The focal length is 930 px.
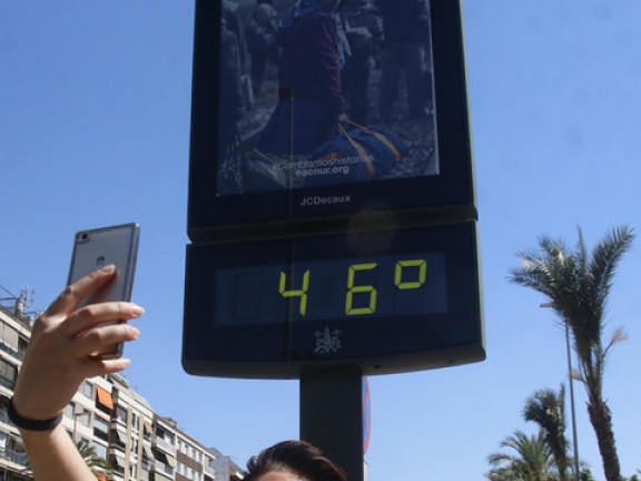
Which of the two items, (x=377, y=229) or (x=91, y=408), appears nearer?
(x=377, y=229)

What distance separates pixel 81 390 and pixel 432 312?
2497 inches

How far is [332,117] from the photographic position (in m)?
5.88

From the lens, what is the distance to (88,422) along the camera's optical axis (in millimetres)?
65764

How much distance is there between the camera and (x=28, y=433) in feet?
5.72

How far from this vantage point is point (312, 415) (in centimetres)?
554

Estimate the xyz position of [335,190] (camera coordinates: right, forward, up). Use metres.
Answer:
(0.09, 5.70, 0.30)

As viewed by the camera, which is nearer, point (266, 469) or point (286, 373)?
point (266, 469)

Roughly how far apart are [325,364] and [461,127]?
5.60 feet

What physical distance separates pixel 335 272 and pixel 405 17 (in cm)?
182

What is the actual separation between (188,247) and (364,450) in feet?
5.46

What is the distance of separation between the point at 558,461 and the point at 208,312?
3243 cm

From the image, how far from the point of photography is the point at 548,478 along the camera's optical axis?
41248mm

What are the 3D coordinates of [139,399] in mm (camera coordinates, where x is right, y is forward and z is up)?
(-15417, 78637, -13546)

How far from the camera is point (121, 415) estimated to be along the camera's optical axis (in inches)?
2873

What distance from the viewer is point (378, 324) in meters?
5.36

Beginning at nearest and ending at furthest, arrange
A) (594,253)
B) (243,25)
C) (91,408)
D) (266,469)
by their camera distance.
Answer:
1. (266,469)
2. (243,25)
3. (594,253)
4. (91,408)

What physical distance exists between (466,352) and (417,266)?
22.7 inches

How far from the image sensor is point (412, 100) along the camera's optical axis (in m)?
5.89

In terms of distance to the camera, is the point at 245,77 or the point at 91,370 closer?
the point at 91,370

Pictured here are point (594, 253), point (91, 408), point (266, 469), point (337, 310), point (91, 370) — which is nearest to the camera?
point (91, 370)

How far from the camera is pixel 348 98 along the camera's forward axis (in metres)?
5.92

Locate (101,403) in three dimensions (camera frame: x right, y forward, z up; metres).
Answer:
(-16.11, 67.74, -12.03)
